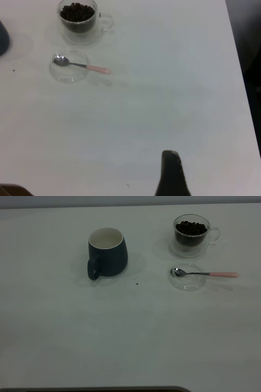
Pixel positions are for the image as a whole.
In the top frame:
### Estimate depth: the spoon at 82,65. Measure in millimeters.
approximately 562 millimeters

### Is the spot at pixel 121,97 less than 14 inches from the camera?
no

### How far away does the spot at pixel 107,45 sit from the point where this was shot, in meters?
approximately 0.593 meters

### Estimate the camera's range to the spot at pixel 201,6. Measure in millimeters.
approximately 671 millimeters

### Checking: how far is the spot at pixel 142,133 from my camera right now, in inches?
approximately 19.2 inches

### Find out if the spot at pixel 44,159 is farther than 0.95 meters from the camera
no

